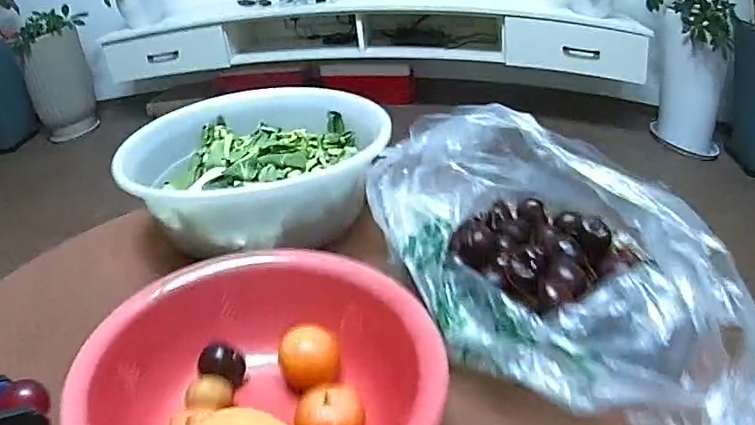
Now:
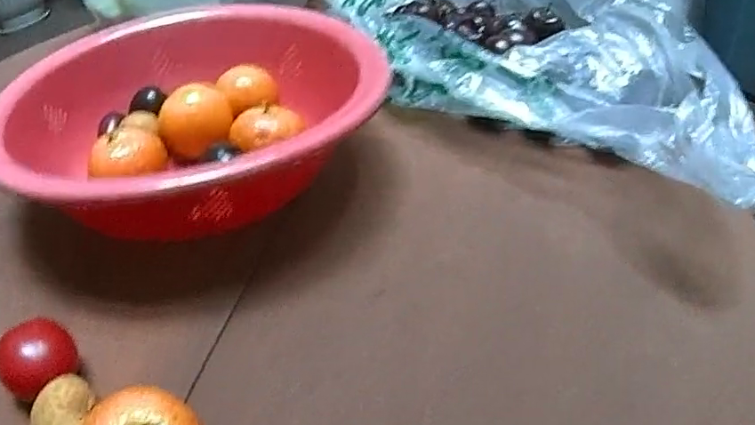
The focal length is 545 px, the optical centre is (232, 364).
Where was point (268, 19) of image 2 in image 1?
[329, 273]
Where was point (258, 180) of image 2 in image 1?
out of view
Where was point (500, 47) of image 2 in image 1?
[550, 300]
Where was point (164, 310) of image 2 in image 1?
out of view
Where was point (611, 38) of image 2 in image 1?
[655, 282]
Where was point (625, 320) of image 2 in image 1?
out of view
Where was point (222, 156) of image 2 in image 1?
out of view
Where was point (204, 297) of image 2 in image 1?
out of view
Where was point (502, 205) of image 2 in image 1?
out of view
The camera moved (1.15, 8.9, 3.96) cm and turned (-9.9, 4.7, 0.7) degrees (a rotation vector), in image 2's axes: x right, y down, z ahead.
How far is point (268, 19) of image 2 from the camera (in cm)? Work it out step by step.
Same point in image 1: (329, 273)
Lens distortion: too large to triangulate
Depth by eye: about 26.4 cm
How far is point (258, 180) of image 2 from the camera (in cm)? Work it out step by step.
Same point in image 1: out of view, so can't triangulate
Depth by eye: about 19.1 cm
